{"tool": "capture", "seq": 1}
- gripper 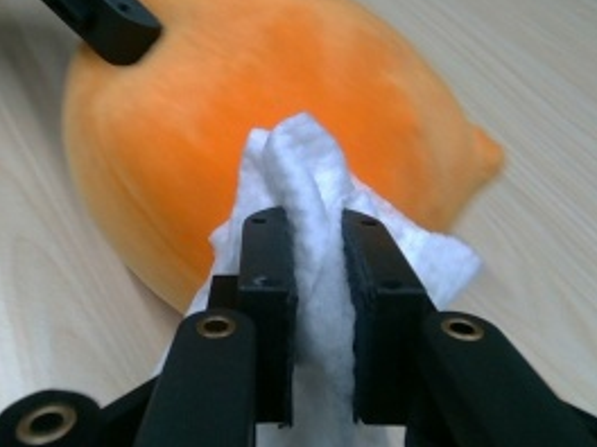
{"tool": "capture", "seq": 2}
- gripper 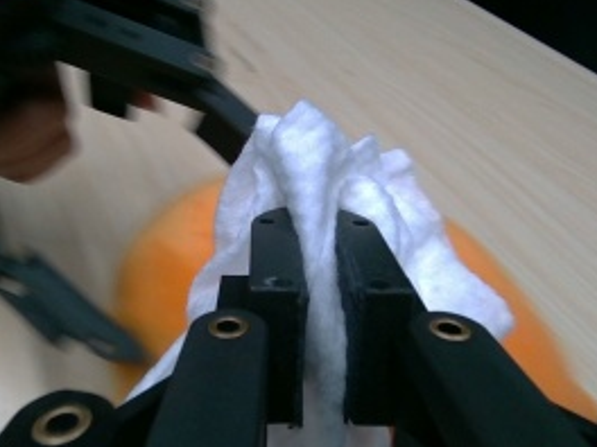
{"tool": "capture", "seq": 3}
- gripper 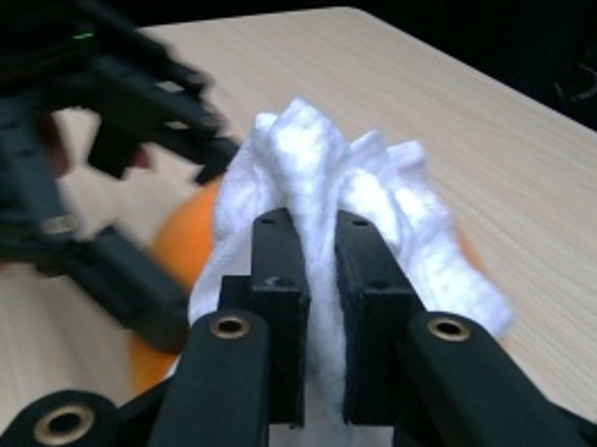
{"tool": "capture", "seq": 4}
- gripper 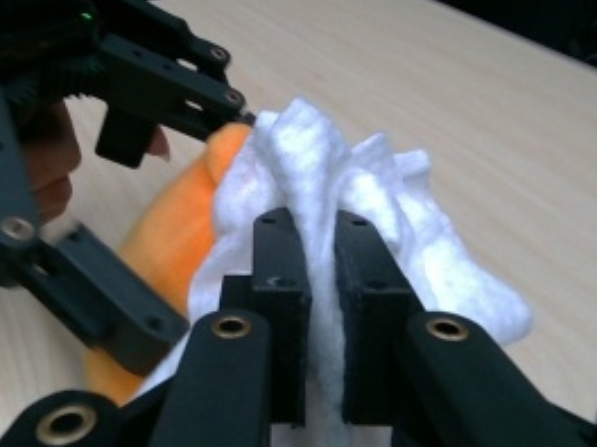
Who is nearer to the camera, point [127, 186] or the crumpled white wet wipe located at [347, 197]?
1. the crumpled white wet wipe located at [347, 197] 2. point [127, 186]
1. the crumpled white wet wipe located at [347, 197]
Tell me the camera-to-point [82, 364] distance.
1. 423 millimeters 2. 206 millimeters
2. 206 millimeters
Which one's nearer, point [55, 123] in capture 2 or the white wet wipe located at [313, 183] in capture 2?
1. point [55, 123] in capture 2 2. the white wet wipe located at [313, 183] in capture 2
2. the white wet wipe located at [313, 183] in capture 2
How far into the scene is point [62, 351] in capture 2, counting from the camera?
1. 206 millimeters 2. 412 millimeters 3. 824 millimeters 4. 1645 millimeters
1. 206 millimeters
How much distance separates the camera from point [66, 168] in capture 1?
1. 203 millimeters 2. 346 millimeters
1. 203 millimeters
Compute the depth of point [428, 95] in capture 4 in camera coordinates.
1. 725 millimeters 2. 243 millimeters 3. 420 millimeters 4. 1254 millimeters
3. 420 millimeters
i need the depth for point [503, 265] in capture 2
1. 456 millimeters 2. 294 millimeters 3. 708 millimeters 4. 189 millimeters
2. 294 millimeters
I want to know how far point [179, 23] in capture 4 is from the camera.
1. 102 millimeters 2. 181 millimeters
2. 181 millimeters
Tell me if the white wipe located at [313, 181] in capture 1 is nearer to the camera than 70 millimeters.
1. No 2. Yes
1. No
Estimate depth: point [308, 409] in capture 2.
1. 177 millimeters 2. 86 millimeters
2. 86 millimeters
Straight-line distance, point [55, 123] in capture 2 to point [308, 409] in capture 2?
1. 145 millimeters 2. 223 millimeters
1. 145 millimeters
